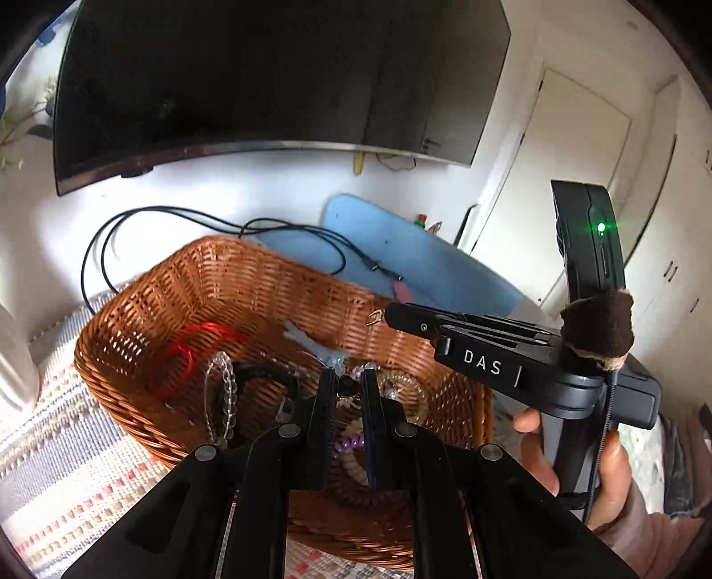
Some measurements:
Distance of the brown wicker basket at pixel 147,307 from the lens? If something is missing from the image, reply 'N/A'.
0.184 m
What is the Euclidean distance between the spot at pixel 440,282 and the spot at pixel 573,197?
0.285 m
